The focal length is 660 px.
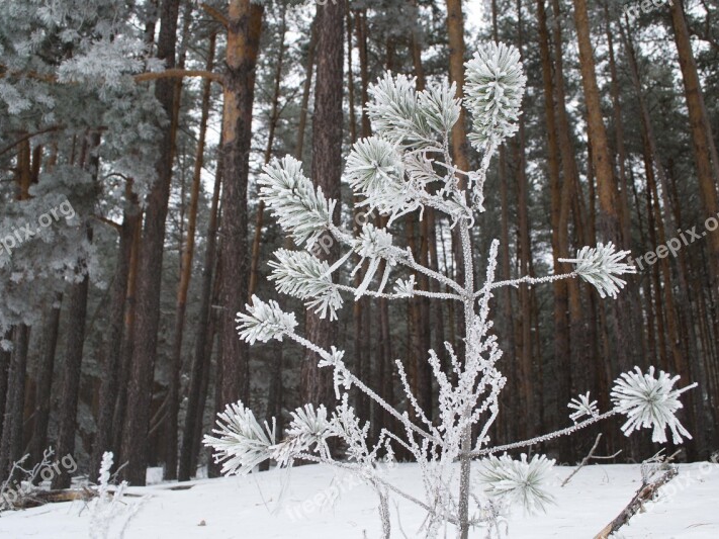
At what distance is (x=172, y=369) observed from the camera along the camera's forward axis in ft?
48.2

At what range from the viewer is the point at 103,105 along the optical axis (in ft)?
28.6

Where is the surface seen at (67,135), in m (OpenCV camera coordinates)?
(-4.15, -1.91, 9.40)

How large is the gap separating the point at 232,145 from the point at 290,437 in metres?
6.42

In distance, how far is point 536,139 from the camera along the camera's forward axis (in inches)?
749

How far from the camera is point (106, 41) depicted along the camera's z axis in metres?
8.08

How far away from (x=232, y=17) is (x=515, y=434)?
10.7 m

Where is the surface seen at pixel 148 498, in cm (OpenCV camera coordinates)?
(-82, 88, 256)

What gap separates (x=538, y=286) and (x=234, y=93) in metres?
17.6

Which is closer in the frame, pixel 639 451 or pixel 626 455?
pixel 639 451

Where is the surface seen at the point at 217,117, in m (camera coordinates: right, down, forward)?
(-3.97, -4.26, 18.50)

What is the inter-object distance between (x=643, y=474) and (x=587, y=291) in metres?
12.5

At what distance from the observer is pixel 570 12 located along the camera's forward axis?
1415cm

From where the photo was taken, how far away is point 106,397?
10691 mm

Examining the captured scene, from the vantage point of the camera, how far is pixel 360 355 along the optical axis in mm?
15485

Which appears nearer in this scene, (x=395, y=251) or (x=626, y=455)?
(x=395, y=251)

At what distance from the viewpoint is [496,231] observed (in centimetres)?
2023

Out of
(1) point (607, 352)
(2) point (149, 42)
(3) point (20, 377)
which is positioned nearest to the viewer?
(2) point (149, 42)

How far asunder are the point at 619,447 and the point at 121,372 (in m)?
11.2

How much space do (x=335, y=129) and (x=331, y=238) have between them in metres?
1.19

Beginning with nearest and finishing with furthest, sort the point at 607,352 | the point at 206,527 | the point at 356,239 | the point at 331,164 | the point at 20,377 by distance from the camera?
the point at 356,239, the point at 206,527, the point at 331,164, the point at 20,377, the point at 607,352

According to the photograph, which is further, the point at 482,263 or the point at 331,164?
the point at 482,263

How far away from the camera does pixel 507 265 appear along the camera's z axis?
16110 millimetres
